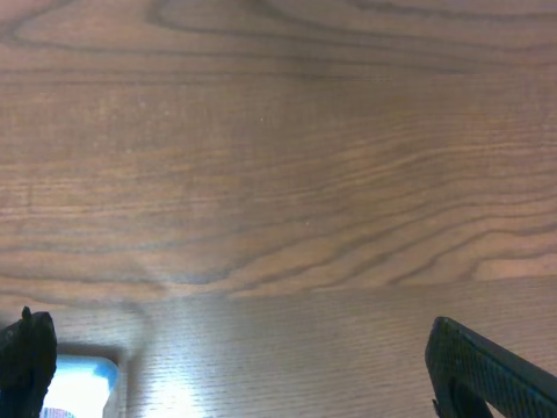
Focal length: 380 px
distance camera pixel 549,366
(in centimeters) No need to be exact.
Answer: Somewhere near 37 centimetres.
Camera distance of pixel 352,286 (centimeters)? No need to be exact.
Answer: Approximately 34 centimetres.
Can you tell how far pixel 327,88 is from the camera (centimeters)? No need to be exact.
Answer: 35 centimetres.
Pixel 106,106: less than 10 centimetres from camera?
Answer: no
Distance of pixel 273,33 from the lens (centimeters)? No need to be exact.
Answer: 34 centimetres.
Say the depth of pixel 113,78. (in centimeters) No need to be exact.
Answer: Estimated at 32 centimetres.
